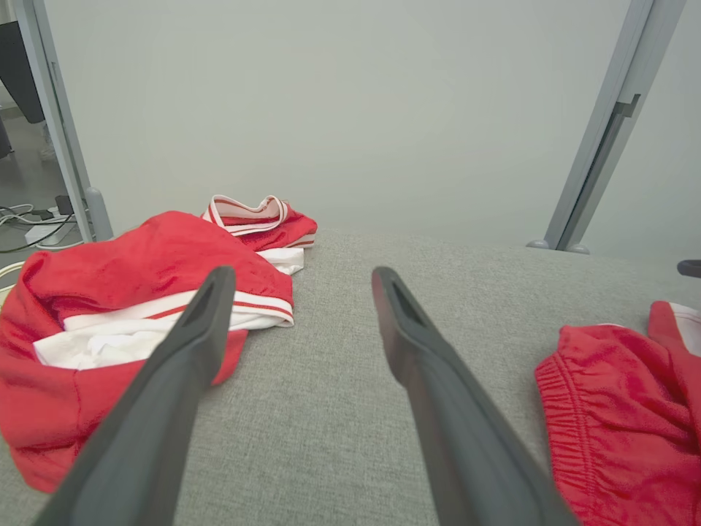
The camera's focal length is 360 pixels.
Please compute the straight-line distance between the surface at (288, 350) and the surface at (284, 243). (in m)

0.119 meters

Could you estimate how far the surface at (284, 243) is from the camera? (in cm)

32.8 centimeters

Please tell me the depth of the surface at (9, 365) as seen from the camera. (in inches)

6.5 inches

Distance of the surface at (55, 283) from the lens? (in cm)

20.9 centimeters

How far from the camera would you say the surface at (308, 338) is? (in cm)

25.0 centimeters

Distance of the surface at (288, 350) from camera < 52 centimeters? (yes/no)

yes

